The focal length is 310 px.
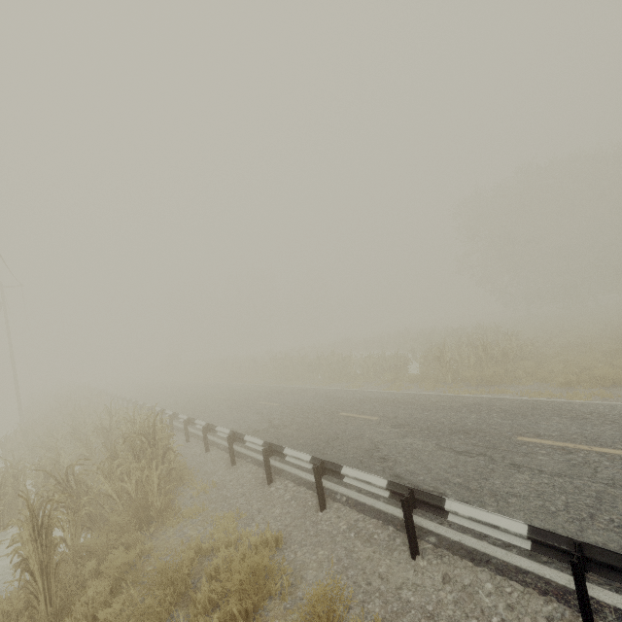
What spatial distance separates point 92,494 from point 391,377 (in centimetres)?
1299

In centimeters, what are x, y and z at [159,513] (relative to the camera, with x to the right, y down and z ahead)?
(-335, 449, 689)

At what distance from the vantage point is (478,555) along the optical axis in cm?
433

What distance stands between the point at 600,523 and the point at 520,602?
180 cm

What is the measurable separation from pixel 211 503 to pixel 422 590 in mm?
5000

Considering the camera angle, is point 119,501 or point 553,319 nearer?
point 119,501

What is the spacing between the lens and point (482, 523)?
4.11 meters

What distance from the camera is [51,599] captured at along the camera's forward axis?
4688 millimetres

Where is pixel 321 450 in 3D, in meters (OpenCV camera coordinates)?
(0.28, 3.89, 8.66)

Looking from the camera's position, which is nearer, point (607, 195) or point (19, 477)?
point (19, 477)

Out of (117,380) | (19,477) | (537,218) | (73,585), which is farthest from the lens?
(117,380)

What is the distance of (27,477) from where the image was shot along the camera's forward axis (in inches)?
353

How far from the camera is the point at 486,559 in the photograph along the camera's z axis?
167 inches

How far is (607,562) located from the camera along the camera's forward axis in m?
3.12

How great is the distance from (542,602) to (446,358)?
458 inches

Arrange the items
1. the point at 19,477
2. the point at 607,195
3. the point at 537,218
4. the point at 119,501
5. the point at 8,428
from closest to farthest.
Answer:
the point at 119,501, the point at 19,477, the point at 8,428, the point at 607,195, the point at 537,218

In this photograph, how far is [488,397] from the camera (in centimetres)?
1096

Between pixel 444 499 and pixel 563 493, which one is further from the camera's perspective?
pixel 563 493

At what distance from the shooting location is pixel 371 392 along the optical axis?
573 inches

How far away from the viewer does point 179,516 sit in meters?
6.94
